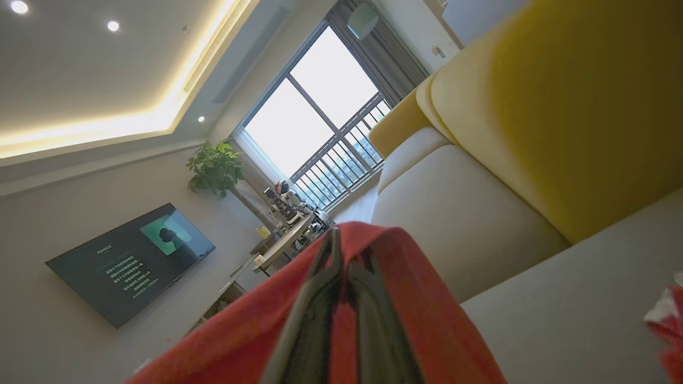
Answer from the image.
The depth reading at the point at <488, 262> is 0.6 metres.
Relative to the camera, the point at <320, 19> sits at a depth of 3.1 metres.
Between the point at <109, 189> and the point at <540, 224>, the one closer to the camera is the point at <540, 224>.
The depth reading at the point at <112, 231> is 2.3 metres.
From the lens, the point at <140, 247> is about 2.4 metres away.
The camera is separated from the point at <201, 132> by 3.8 metres.
